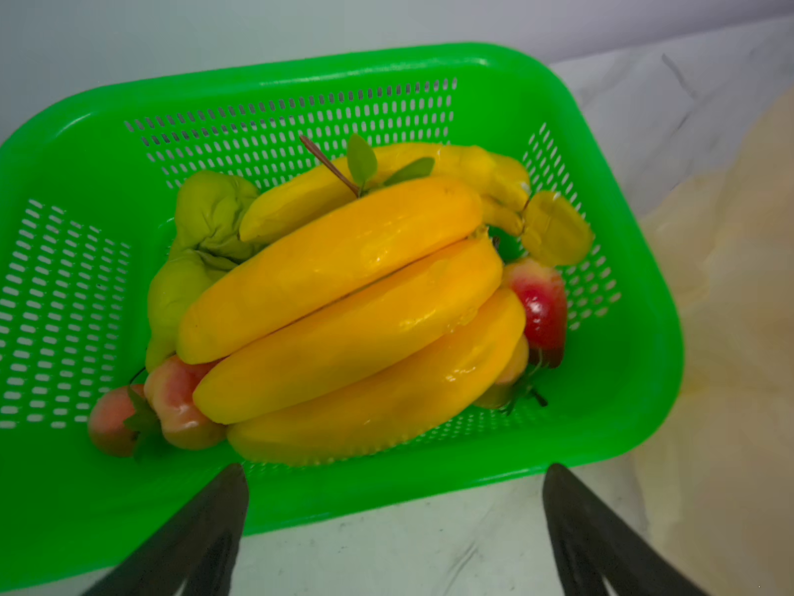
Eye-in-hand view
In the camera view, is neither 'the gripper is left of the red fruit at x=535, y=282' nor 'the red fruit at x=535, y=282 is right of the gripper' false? yes
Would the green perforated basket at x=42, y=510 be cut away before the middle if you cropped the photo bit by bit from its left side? yes
